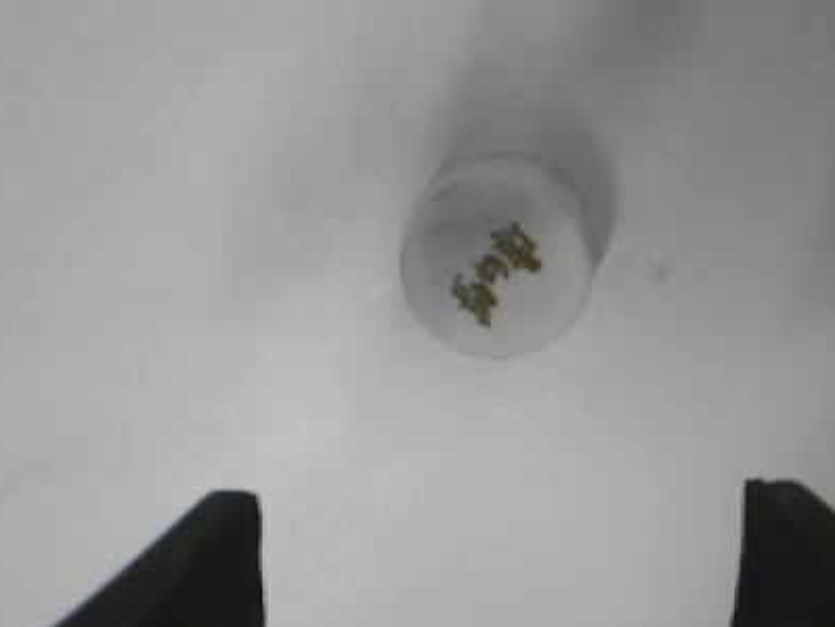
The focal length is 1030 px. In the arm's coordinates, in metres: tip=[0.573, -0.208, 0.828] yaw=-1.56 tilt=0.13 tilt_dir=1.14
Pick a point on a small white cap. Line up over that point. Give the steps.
Small white cap: at (496, 254)
Where the gripper would land: (529, 406)
Gap right in the picture ≈ -0.005 m
Gap up in the picture ≈ 0.029 m
Picture right, in the arm's axes = (cos(yaw), sin(yaw)) = (cos(-1.56), sin(-1.56)) = (0.011, -1.000)
Picture up, in the arm's axes = (-sin(yaw), cos(yaw)) = (1.000, 0.011)
Move = gap right · picture right + gap up · picture up = -0.005 · (0.011, -1.000) + 0.029 · (1.000, 0.011) = (0.029, 0.005) m
New position = tip + move = (0.573, -0.208) + (0.029, 0.005) = (0.602, -0.203) m
Distance to move = √(0.029² + 0.005²) = 0.029 m
Lined up to begin with (within 0.02 m)? 0.029 ≥ 0.02, so no
